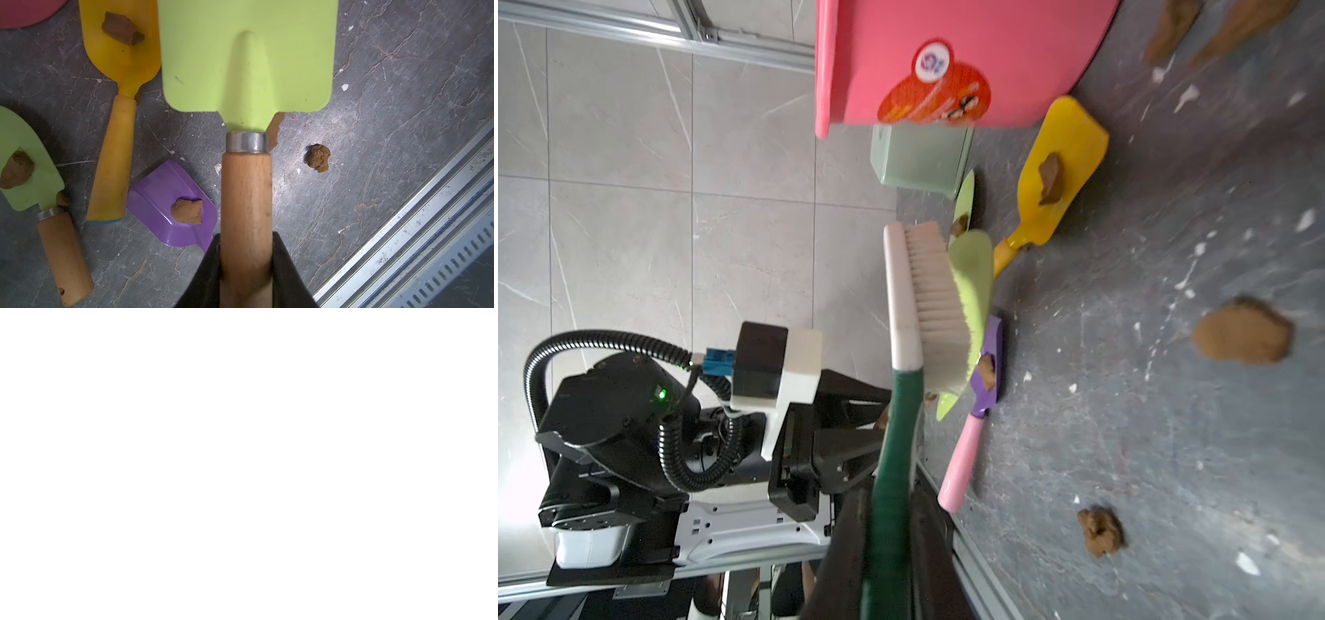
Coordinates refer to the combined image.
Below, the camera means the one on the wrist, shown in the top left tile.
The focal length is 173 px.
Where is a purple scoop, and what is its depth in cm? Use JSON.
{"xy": [171, 205], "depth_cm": 18.3}
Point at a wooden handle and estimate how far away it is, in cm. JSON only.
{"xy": [245, 192], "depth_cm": 6.3}
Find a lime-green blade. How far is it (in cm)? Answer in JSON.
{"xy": [248, 59], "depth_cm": 6.8}
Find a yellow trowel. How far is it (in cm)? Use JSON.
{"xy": [120, 53], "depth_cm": 16.0}
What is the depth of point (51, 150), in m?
0.17
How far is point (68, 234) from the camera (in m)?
0.17
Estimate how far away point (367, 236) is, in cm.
21.2
